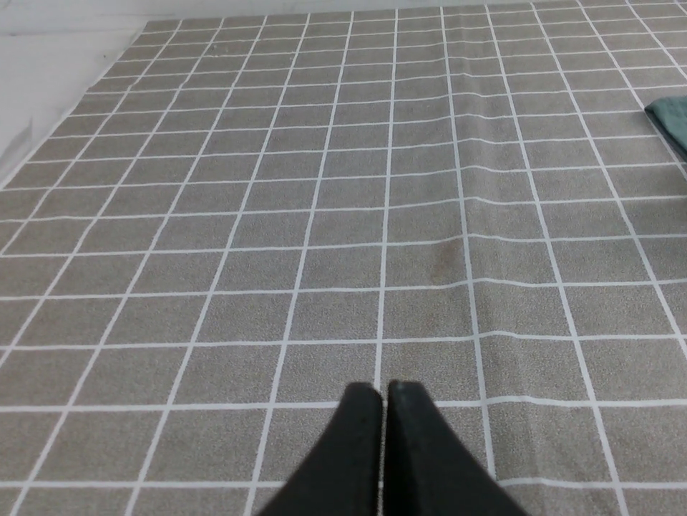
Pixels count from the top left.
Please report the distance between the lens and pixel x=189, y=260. ~383 millimeters.
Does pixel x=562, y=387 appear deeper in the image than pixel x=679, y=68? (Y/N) N.
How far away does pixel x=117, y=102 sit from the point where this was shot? ~574 millimeters.
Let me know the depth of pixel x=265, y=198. ~430 millimeters.
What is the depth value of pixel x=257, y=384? ~300 millimeters.
